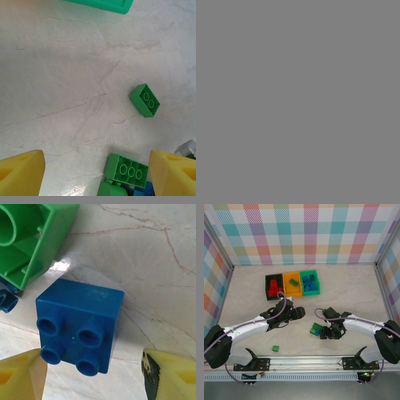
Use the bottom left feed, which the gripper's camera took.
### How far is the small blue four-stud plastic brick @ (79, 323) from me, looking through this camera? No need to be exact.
3 in

